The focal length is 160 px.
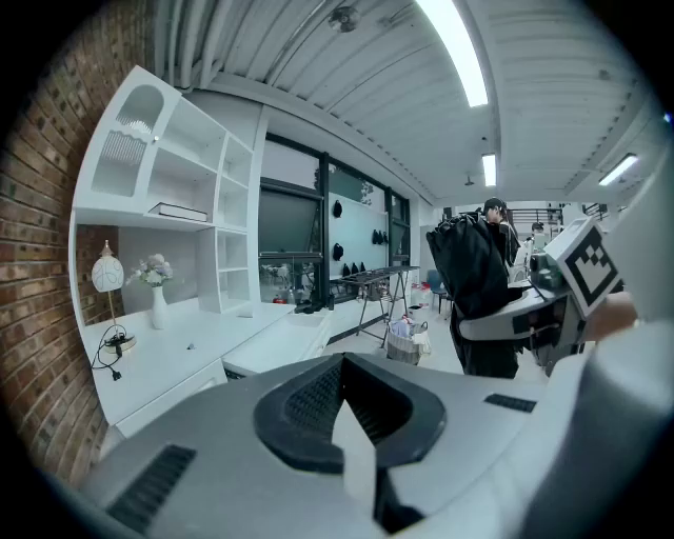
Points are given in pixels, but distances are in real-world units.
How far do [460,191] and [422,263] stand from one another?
2.229 m

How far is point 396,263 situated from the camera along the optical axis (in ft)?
11.171

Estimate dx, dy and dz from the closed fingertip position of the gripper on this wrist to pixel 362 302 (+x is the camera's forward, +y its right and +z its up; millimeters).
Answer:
(2282, 343, -411)

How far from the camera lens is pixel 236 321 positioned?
2.254 ft

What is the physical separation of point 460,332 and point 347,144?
8.180 ft

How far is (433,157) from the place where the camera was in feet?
7.247

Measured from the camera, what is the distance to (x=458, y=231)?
0.456 feet

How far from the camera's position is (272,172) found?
1573 mm

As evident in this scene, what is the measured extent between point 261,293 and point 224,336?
125.9 centimetres

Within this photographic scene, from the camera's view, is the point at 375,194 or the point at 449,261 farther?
the point at 375,194

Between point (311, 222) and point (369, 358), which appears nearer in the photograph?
point (369, 358)

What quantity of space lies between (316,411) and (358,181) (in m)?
2.993

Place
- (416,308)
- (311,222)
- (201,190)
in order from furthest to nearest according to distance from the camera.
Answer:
1. (416,308)
2. (311,222)
3. (201,190)

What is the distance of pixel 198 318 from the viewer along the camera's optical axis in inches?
26.65

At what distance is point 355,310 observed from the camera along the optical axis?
2.158 metres

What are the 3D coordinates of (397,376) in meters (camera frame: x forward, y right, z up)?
(0.072, 0.030, -0.055)

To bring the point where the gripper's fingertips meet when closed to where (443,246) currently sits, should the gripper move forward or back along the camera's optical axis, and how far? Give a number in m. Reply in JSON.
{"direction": "forward", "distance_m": 0.043}

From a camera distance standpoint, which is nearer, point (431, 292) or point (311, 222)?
point (311, 222)

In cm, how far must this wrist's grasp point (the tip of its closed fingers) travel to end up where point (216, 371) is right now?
56.4

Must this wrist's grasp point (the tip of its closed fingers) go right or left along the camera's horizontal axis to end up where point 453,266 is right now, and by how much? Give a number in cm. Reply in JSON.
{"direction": "right", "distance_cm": 11.1}

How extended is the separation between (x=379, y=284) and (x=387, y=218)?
145.4 centimetres

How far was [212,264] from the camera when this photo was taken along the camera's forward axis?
0.765 meters

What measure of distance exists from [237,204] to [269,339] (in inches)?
37.70

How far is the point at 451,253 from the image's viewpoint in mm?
146

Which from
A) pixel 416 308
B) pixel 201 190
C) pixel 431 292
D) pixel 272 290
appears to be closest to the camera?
pixel 201 190

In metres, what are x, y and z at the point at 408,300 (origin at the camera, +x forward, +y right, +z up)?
(2.676, 1.211, -0.501)

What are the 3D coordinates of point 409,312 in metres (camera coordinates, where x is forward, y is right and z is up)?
(2.501, 1.160, -0.667)
